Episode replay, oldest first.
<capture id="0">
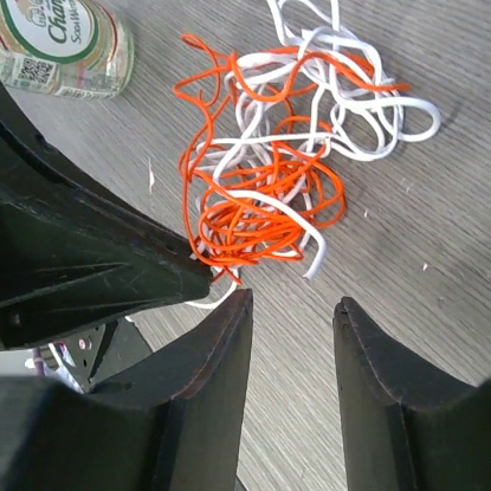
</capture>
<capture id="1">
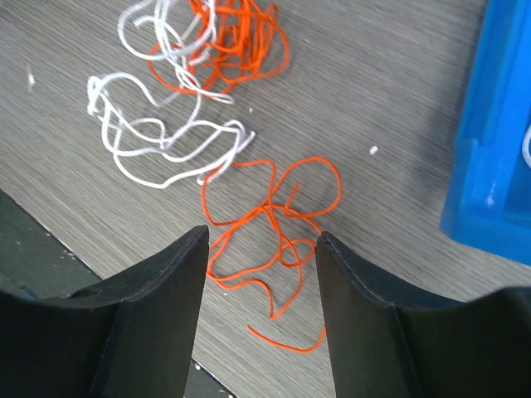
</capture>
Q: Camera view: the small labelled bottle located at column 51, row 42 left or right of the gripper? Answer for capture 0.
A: Easy: left.
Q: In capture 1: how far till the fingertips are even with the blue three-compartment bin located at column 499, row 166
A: Still 0.005 m.
